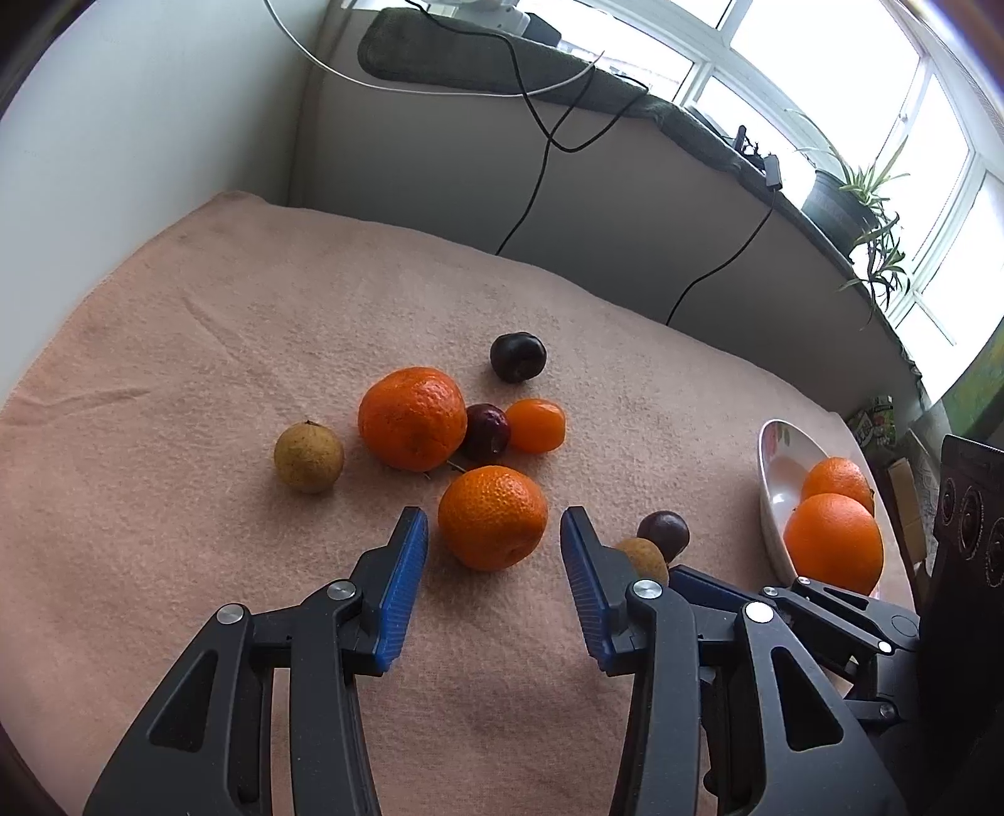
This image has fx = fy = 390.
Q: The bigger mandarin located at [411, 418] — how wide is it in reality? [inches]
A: 1.6 in.
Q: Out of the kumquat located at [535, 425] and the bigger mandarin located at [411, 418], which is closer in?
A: The bigger mandarin.
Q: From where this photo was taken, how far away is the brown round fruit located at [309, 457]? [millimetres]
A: 114 mm.
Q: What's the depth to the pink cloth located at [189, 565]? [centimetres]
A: 9.0 cm.
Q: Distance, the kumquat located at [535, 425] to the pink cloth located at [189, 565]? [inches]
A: 5.8 in.
